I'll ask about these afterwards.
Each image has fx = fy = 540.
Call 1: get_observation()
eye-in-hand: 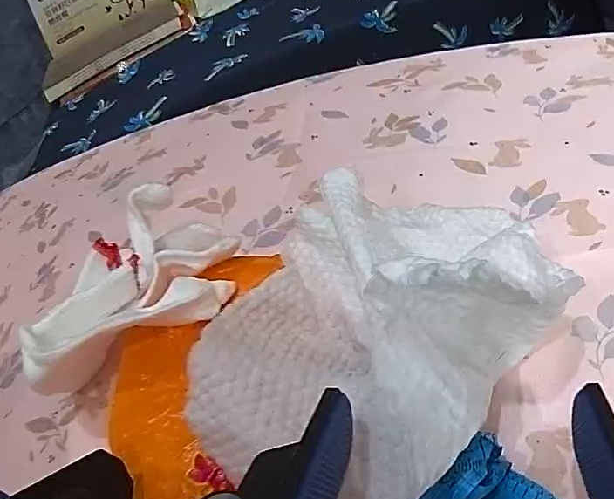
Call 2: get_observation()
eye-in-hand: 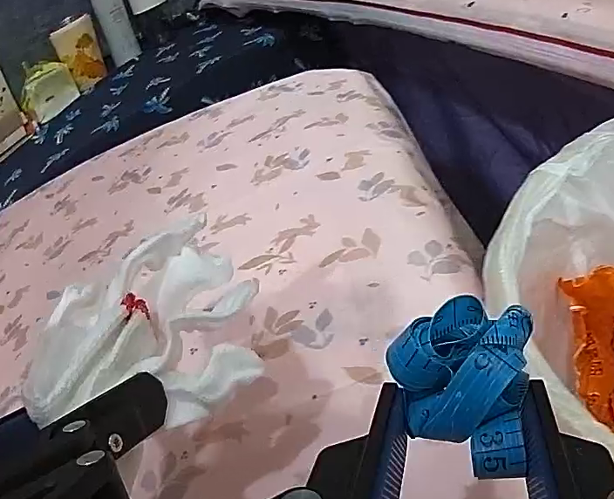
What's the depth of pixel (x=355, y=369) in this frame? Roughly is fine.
23 centimetres
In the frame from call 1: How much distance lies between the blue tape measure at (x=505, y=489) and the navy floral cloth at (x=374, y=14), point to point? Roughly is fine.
52 centimetres
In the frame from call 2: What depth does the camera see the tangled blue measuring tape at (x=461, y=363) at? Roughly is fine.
11 centimetres
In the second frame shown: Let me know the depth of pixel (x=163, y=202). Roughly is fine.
41 centimetres
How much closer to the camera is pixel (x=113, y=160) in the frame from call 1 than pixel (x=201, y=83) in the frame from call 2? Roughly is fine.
36 centimetres
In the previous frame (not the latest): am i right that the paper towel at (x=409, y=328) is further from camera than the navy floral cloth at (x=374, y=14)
no
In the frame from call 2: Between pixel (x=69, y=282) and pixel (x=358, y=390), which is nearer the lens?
pixel (x=358, y=390)
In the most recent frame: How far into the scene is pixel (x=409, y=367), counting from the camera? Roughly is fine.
11 centimetres
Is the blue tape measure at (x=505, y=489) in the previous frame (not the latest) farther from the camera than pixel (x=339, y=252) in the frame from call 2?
no
